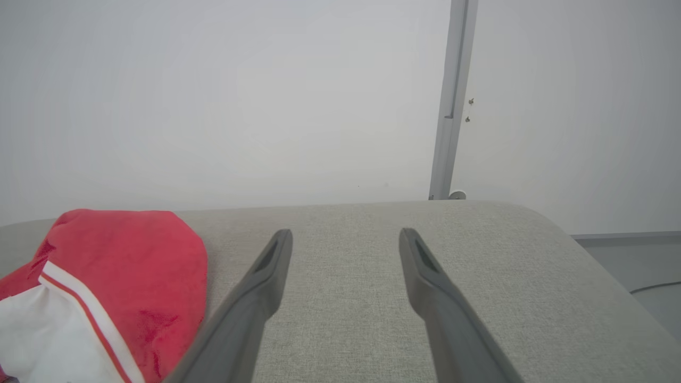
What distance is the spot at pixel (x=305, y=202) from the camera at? The depth is 25.0in.
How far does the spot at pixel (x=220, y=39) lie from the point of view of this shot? The camera is 18.4in from the spot at pixel (x=220, y=39).
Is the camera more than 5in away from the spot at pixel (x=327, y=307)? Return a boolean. true
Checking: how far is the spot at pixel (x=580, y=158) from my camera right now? Maybe 24.1in.
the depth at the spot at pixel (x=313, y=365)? It's 8.5in away.
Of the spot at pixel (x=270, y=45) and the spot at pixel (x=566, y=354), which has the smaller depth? Going with the spot at pixel (x=566, y=354).
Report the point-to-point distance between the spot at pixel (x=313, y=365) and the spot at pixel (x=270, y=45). 19.5in
